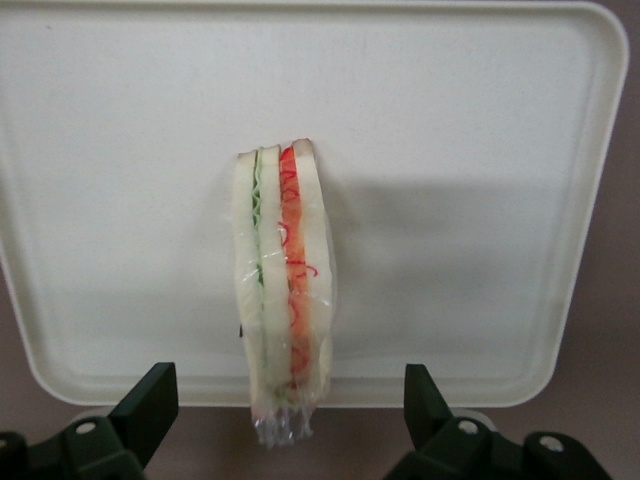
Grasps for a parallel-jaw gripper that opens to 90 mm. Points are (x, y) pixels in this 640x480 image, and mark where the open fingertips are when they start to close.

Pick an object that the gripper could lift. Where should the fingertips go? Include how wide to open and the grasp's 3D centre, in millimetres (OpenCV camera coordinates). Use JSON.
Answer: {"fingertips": [[222, 294], [354, 270]], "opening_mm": 71, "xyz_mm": [-18, 20, 203]}

